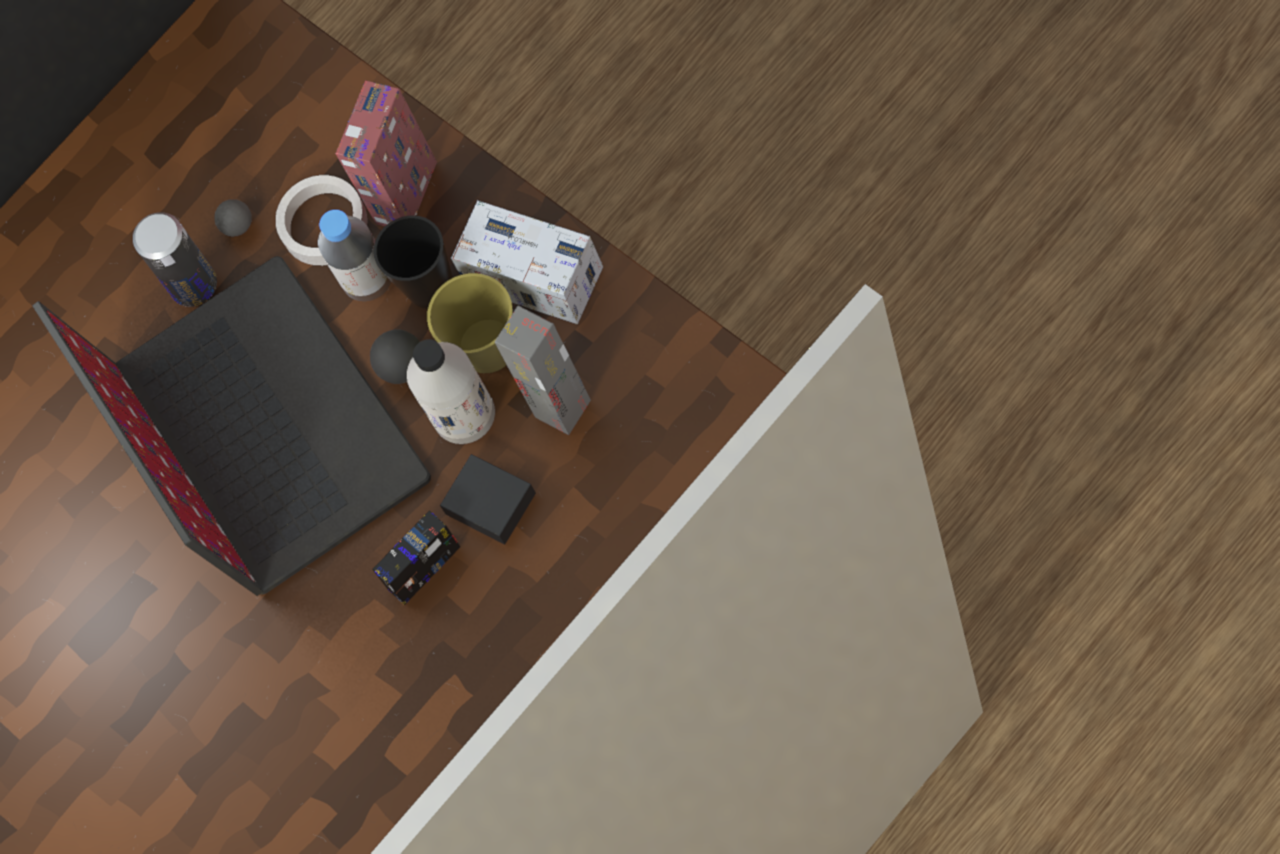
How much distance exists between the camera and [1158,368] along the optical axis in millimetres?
4183

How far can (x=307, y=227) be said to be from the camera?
342.6 cm

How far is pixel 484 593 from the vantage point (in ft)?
10.63

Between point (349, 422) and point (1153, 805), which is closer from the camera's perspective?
point (349, 422)

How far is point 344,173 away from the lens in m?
3.44

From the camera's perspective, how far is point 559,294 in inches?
128.50

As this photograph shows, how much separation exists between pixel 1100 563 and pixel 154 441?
1.38 m

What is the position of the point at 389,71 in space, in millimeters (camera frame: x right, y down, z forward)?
(-357, -507, 4538)

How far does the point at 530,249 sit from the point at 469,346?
5.13 inches

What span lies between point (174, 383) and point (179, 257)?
144 mm

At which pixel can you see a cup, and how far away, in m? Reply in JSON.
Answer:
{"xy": [413, 258], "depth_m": 3.362}

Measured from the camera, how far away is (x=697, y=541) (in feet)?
9.30

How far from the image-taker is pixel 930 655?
3688mm

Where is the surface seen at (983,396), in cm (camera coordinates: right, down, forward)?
(45.4, -4.0, 421.0)

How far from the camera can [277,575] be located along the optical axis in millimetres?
3272

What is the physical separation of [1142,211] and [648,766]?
1472 mm

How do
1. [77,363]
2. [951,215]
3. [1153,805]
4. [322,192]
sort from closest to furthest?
[77,363], [322,192], [1153,805], [951,215]

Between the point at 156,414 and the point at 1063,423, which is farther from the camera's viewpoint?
the point at 1063,423
